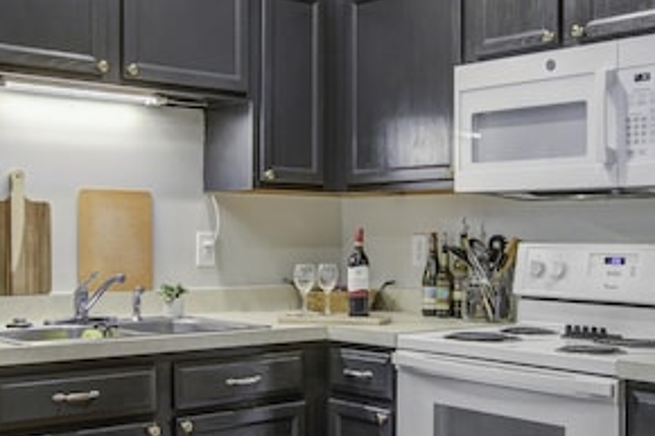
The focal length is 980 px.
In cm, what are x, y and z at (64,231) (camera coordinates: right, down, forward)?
(-89, 5, 332)

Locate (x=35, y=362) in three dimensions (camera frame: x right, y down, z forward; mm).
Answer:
(-769, 381, 2573)

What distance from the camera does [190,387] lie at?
288cm

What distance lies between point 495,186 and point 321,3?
1.06 meters

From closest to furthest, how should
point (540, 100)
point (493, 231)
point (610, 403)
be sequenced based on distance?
1. point (610, 403)
2. point (540, 100)
3. point (493, 231)

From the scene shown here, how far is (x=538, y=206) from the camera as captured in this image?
3.34m

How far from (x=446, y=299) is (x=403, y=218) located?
0.48 m

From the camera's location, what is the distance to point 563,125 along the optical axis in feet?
9.35

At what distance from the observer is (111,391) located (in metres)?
2.71

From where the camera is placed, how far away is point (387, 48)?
11.3ft

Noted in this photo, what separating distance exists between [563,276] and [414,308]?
753mm

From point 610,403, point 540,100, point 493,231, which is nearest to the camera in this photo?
point 610,403

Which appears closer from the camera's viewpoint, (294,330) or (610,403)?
(610,403)

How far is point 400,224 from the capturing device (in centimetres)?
385

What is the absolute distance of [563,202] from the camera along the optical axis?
3.25 metres

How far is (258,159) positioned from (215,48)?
0.41m

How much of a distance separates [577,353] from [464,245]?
3.44 ft

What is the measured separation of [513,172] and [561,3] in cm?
52

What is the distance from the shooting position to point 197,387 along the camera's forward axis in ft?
9.50

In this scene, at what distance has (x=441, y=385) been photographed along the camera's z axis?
2803mm

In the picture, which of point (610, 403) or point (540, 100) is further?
point (540, 100)

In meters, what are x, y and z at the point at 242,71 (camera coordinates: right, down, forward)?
(-0.29, -0.51, 3.39)
